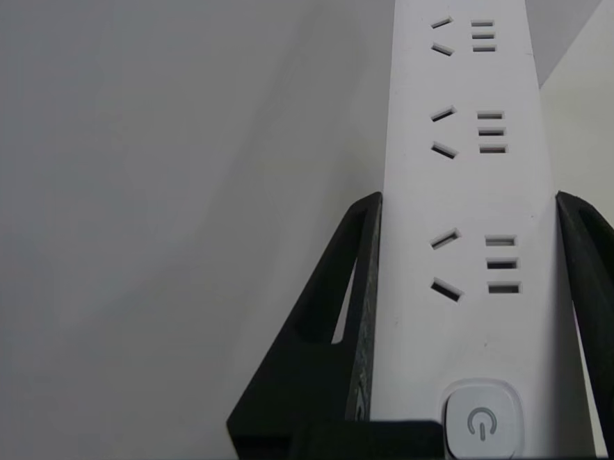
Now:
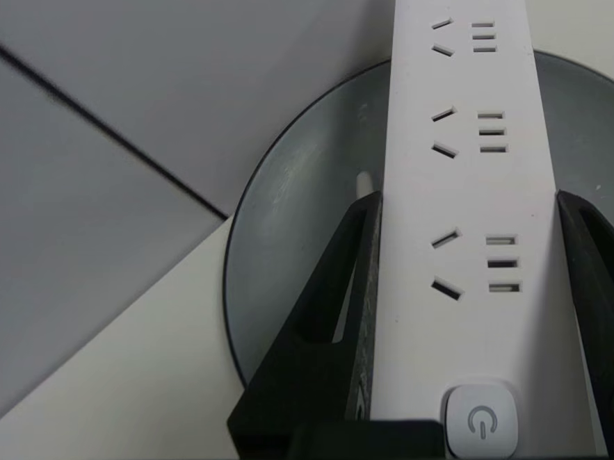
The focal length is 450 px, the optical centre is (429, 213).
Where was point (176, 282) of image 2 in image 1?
out of view
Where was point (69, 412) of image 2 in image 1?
out of view
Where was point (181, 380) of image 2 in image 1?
out of view
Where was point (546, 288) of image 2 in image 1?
moved
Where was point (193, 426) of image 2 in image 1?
out of view
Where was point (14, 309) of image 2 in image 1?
out of view
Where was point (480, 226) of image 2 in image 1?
moved
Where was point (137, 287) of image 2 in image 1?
out of view
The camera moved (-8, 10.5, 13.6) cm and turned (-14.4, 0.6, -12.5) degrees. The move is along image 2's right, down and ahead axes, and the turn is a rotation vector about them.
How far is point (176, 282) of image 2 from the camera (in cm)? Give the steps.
Same point in image 1: out of view, so can't triangulate
Depth by eye ≈ 24.2 cm
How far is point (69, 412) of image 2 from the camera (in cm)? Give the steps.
Same point in image 1: out of view, so can't triangulate
Depth by eye ≈ 22.3 cm
